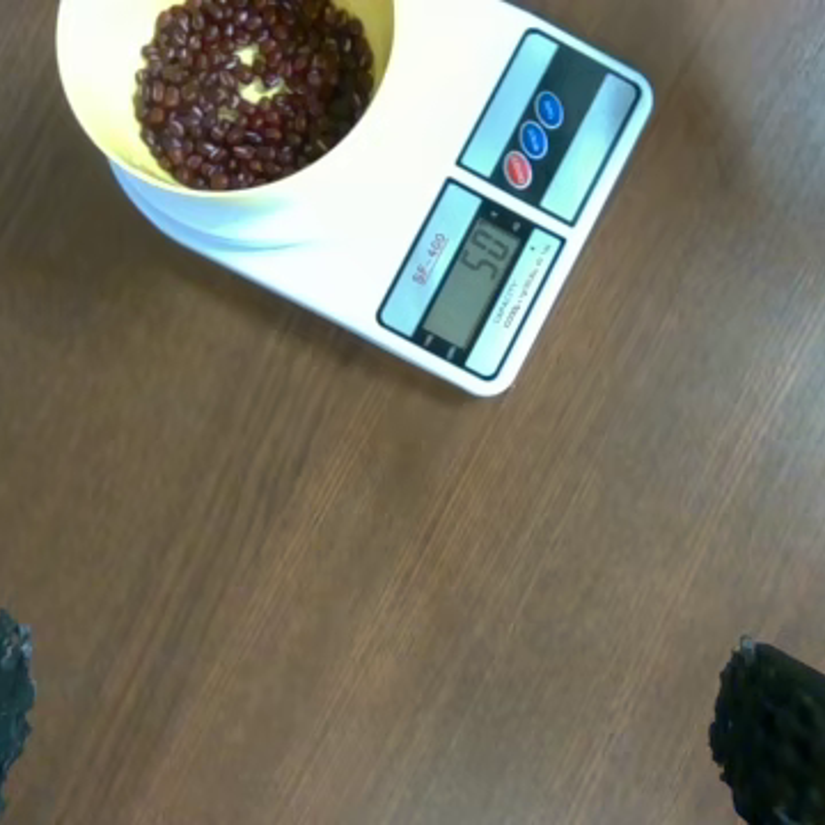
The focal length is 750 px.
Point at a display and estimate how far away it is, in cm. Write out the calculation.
Location: (473, 278)
Edges: (444, 338), (501, 228)
Span in the image = sqrt((501 - 444)^2 + (338 - 228)^2) = 124 px
Real span ≈ 5.1 cm
Depth = focal length * real span / span in the image = 750 * 5.1 / 124 = 30.8 cm
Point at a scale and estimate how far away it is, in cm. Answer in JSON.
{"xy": [473, 179], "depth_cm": 30.7}
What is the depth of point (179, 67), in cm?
29.1
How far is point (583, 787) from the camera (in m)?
0.304
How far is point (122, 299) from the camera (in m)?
0.335
